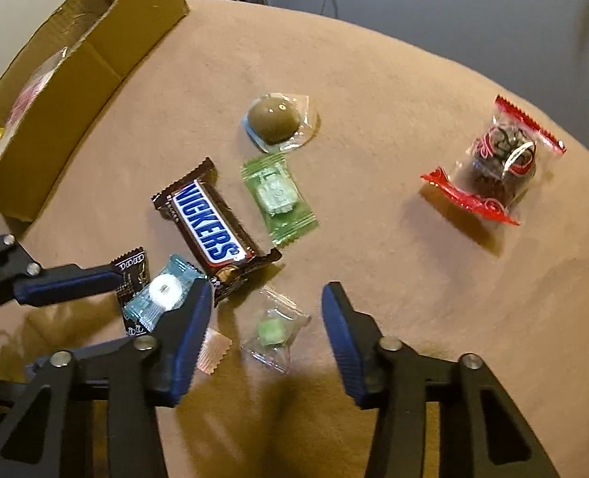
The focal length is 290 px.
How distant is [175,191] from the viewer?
0.476ft

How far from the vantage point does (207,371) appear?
0.14 metres

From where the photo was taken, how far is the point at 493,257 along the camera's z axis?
0.425 feet

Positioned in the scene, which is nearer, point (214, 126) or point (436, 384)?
point (436, 384)

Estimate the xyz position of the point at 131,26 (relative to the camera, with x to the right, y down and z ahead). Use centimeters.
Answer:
(-12.8, -17.1, 15.8)

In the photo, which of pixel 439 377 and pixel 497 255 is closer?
pixel 439 377

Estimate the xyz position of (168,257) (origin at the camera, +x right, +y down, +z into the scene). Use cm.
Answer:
(-7.1, 1.1, 15.4)

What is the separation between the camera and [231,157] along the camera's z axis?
0.16 meters

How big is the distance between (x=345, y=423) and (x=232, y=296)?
89 millimetres

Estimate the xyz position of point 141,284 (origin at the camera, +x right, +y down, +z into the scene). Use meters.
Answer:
(-0.086, 0.027, 0.147)

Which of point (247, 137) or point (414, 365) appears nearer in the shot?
point (414, 365)

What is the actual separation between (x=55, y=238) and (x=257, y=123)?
0.18 meters

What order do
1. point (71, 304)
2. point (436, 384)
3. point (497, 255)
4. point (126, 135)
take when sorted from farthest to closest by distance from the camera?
point (126, 135)
point (71, 304)
point (497, 255)
point (436, 384)

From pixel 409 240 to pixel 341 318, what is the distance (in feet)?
0.21

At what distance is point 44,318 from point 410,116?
292 millimetres

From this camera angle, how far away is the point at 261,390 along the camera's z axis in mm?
133

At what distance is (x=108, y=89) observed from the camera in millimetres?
181

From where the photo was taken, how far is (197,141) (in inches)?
6.55

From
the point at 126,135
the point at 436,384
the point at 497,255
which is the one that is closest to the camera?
the point at 436,384

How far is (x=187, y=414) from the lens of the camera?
0.13 m

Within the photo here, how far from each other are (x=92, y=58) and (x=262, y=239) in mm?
191

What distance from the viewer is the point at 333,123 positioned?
157mm

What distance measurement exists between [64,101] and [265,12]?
0.18m
